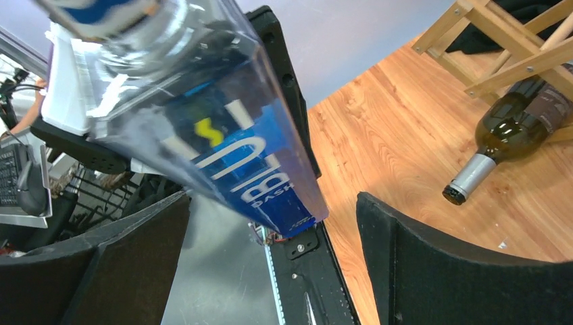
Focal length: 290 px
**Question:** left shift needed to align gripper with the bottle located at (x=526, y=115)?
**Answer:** No

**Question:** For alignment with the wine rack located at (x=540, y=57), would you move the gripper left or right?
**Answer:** Right

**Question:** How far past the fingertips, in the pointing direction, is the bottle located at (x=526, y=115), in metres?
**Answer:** 0.19 metres

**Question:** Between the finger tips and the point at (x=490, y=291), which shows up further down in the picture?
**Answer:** The point at (x=490, y=291)

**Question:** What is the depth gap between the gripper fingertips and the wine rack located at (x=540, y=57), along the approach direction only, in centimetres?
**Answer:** 20 centimetres

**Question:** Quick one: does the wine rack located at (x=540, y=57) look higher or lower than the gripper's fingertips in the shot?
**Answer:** Higher

